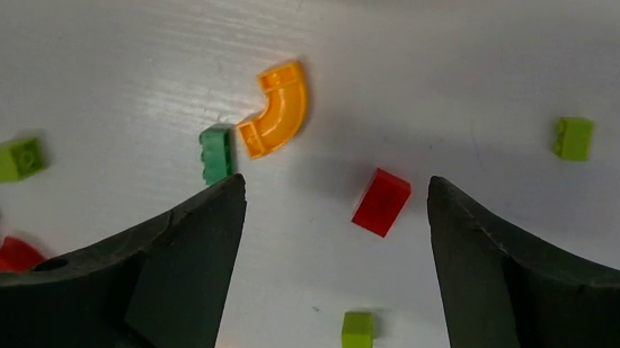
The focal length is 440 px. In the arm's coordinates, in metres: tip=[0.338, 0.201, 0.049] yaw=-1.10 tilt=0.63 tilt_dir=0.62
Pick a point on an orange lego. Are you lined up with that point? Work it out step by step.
Orange lego: pixel (267, 132)
Spot straight below the gripper: (349, 153)
Gap right in the image ≈ -0.032 m
Gap up in the image ≈ 0.010 m
Image right, in the arm's axes = (cos(yaw), sin(yaw)) = (cos(-1.10), sin(-1.10)) = (0.454, -0.891)
Image up, in the arm's axes = (-sin(yaw), cos(yaw)) = (0.891, 0.454)
Move = gap right * image right + gap up * image up = -0.032 * (0.454, -0.891) + 0.010 * (0.891, 0.454) = (-0.006, 0.033) m
New position = tip + move = (0.338, 0.201) + (-0.006, 0.033) = (0.332, 0.234) m
Distance to move = sqrt((-0.006)^2 + 0.033^2) = 0.034 m
Lined up (within 0.02 m)? 0.034 >= 0.02, so no
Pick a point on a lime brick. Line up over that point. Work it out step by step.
Lime brick: pixel (15, 160)
Spot straight below the gripper: (349, 153)
Gap right in the image ≈ -0.142 m
Gap up in the image ≈ -0.003 m
Image right, in the arm's axes = (cos(yaw), sin(yaw)) = (cos(-1.10), sin(-1.10)) = (0.454, -0.891)
Image up, in the arm's axes = (-sin(yaw), cos(yaw)) = (0.891, 0.454)
Move = gap right * image right + gap up * image up = -0.142 * (0.454, -0.891) + (-0.003) * (0.891, 0.454) = (-0.067, 0.125) m
New position = tip + move = (0.338, 0.201) + (-0.067, 0.125) = (0.271, 0.326) m
Distance to move = sqrt((-0.067)^2 + 0.125^2) = 0.142 m
Lined up before moving (within 0.02 m)? 0.142 >= 0.02, so no
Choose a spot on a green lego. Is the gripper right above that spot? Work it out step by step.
Green lego: pixel (575, 130)
Spot straight below the gripper: (349, 153)
Gap right in the image ≈ 0.088 m
Gap up in the image ≈ 0.014 m
Image right, in the arm's axes = (cos(yaw), sin(yaw)) = (cos(-1.10), sin(-1.10)) = (0.454, -0.891)
Image up, in the arm's axes = (-sin(yaw), cos(yaw)) = (0.891, 0.454)
Move = gap right * image right + gap up * image up = 0.088 * (0.454, -0.891) + 0.014 * (0.891, 0.454) = (0.052, -0.072) m
New position = tip + move = (0.338, 0.201) + (0.052, -0.072) = (0.390, 0.129) m
Distance to move = sqrt(0.052^2 + (-0.072)^2) = 0.089 m
Lined up (within 0.02 m)? 0.089 >= 0.02, so no
